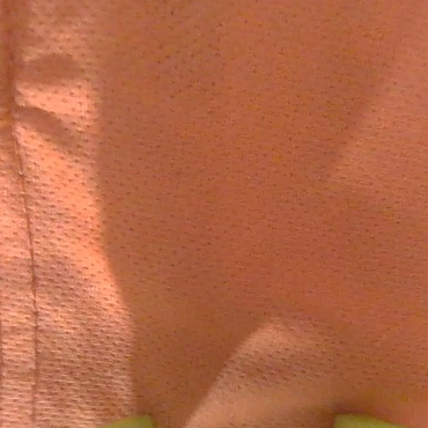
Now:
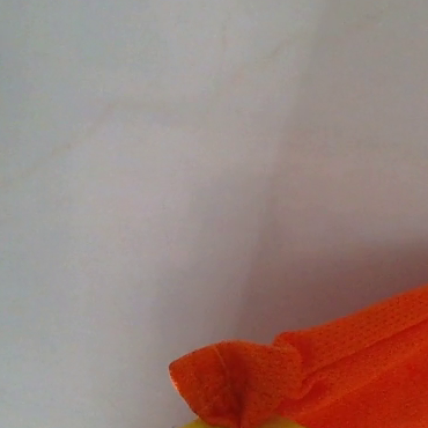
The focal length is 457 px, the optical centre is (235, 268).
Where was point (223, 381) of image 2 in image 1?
moved
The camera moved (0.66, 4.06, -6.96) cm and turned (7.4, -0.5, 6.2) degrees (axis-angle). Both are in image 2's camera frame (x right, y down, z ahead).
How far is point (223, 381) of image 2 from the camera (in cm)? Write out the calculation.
In image 1: it moved, so can't triangulate
Depth by eye ≈ 9.5 cm
